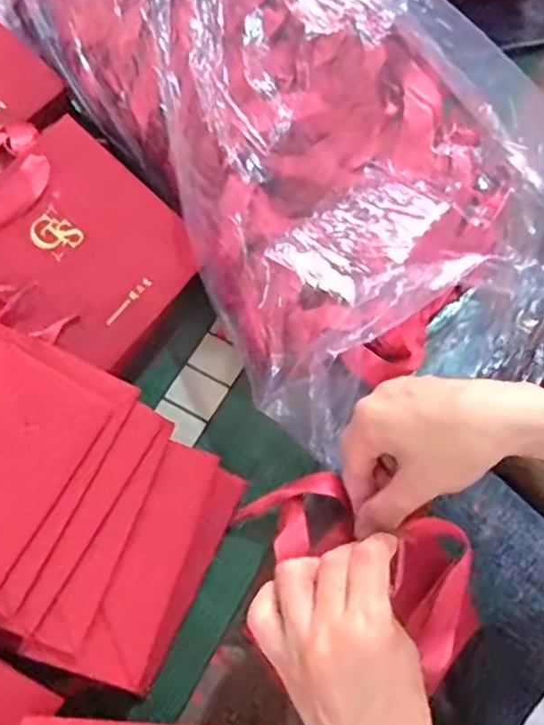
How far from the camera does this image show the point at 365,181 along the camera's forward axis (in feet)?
1.509

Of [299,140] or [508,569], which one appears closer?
[299,140]

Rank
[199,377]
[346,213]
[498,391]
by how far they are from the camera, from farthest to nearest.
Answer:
[199,377] > [346,213] > [498,391]

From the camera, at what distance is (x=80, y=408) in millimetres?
383

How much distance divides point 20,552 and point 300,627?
159mm

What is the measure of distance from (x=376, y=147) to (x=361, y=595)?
1.034 ft

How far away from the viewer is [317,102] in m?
0.442

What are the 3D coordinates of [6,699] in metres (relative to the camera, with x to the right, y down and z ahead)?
(-0.141, 0.178, 0.354)

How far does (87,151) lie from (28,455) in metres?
0.214

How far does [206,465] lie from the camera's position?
41.3 centimetres

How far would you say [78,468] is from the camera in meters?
0.379

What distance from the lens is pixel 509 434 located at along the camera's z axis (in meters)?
0.342

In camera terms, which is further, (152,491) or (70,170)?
(70,170)

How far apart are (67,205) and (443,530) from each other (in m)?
0.328

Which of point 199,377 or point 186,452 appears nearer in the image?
point 186,452

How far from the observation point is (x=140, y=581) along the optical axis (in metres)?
0.384

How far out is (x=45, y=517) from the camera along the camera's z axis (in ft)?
1.216

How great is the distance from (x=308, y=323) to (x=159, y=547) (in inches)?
6.94

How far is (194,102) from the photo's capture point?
0.435 meters

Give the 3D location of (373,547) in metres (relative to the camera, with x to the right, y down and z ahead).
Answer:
(0.053, 0.097, 0.347)

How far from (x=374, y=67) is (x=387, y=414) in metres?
0.276

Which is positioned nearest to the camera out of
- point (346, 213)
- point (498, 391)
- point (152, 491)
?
point (498, 391)

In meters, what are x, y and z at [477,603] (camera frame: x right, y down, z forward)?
(0.162, 0.189, 0.521)
